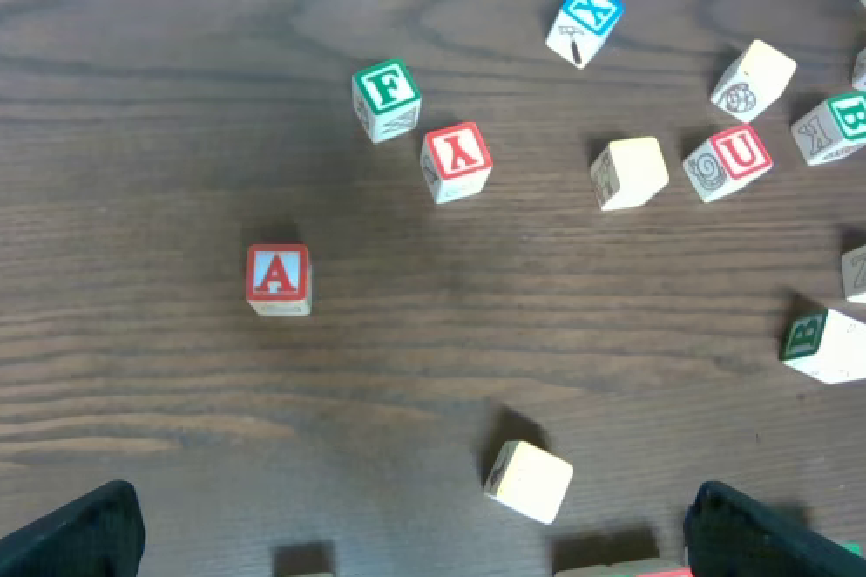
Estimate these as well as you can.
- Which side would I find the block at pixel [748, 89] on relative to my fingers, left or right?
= right
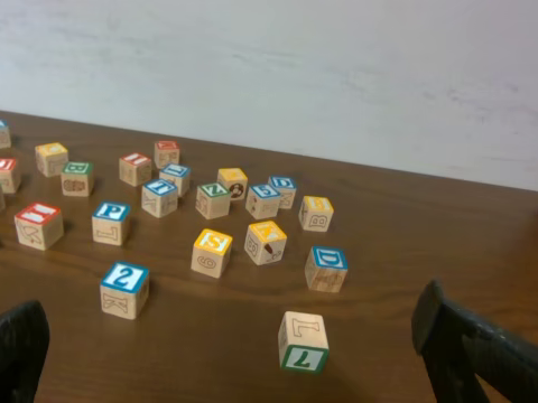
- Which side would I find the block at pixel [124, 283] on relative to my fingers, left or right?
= left
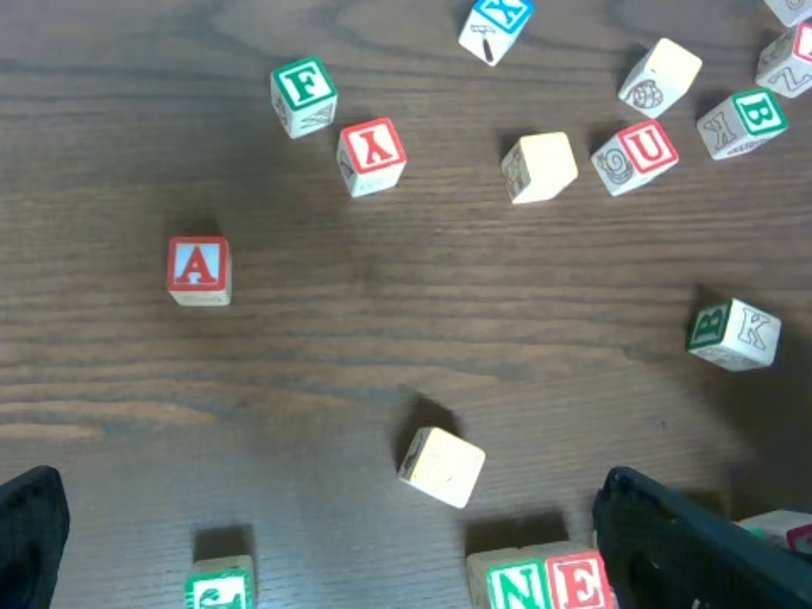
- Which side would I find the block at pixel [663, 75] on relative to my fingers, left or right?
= right
